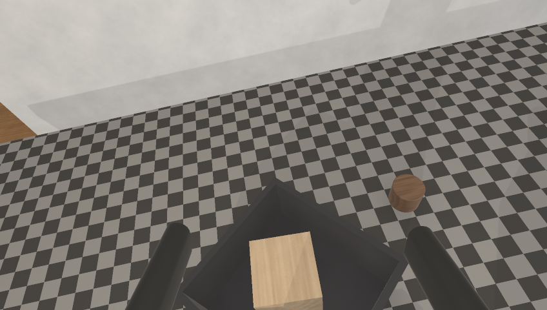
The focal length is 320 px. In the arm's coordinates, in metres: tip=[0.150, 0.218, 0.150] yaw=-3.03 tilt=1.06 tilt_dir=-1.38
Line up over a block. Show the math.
Block: at (285, 273)
Spot straight below the gripper: below the image
Gap right in the image ~ -0.017 m
Gap up in the image ~ 0.022 m
Image right, in the arm's axes = (cos(yaw), sin(yaw)) = (cos(-3.03), sin(-3.03)) = (-0.994, -0.111)
Image up, in the arm's axes = (-sin(yaw), cos(yaw)) = (0.111, -0.994)
Move = gap right * image right + gap up * image up = -0.017 * (-0.994, -0.111) + 0.022 * (0.111, -0.994) = (0.019, -0.020) m
Target = tip + move = (0.150, 0.218) + (0.019, -0.020) = (0.169, 0.198) m
Length of the move = sqrt(0.019**2 + (-0.020)**2) = 0.028 m
Lined up to begin with (within 0.02 m)? 0.028 >= 0.02, so no
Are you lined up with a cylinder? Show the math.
Cylinder: at (406, 193)
Spot straight below the gripper: below the image
Gap right in the image ~ 0.087 m
Gap up in the image ~ 0.094 m
Image right, in the arm's axes = (cos(yaw), sin(yaw)) = (cos(-3.03), sin(-3.03)) = (-0.994, -0.111)
Image up, in the arm's axes = (-sin(yaw), cos(yaw)) = (0.111, -0.994)
Move = gap right * image right + gap up * image up = 0.087 * (-0.994, -0.111) + 0.094 * (0.111, -0.994) = (-0.076, -0.103) m
Target = tip + move = (0.150, 0.218) + (-0.076, -0.103) = (0.074, 0.115) m
Length of the move = sqrt((-0.076)**2 + (-0.103)**2) = 0.128 m
Lined up (within 0.02 m)? 0.128 >= 0.02, so no
